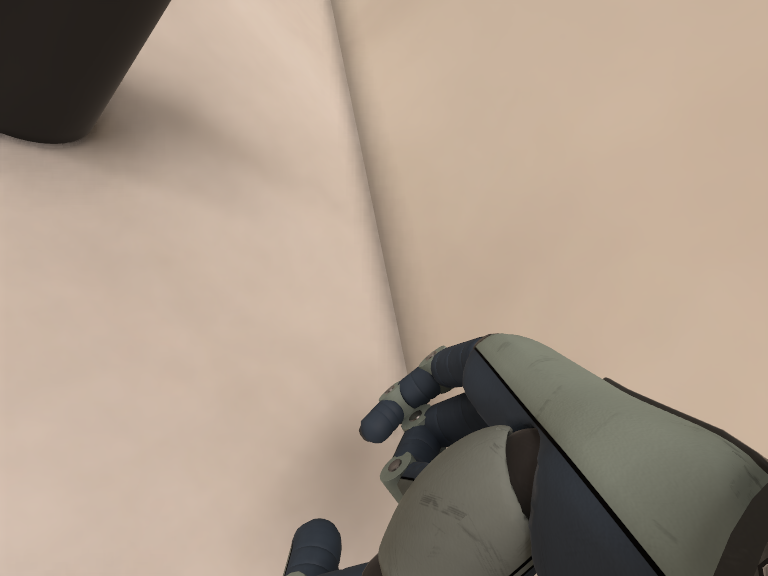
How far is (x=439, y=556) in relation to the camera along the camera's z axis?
0.236ft

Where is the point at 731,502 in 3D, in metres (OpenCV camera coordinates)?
(0.042, 0.026, 0.050)

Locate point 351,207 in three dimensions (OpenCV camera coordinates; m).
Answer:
(-0.034, -0.085, 0.429)

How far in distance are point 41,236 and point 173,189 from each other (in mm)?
85

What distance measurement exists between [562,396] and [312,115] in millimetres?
449

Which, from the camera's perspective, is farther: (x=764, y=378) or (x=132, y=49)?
(x=764, y=378)

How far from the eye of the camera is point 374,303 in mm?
381

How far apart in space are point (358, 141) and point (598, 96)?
0.28 metres

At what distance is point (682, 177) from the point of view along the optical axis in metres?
0.27

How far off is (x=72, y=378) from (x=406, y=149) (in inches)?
14.78

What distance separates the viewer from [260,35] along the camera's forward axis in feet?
1.47

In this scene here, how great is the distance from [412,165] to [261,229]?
0.660ft

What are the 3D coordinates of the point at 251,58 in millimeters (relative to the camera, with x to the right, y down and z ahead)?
(-134, -232, 413)

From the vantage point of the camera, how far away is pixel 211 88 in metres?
0.34

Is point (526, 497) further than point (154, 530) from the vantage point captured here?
No

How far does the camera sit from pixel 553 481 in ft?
0.21

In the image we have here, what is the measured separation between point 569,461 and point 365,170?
467mm

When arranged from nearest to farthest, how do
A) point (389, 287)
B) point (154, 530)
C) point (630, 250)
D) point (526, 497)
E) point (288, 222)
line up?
point (526, 497), point (154, 530), point (630, 250), point (288, 222), point (389, 287)

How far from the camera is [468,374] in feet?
0.35

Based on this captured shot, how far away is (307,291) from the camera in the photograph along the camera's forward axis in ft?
1.04

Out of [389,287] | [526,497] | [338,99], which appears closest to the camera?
[526,497]

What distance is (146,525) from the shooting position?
6.86 inches

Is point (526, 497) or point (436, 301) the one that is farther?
point (436, 301)
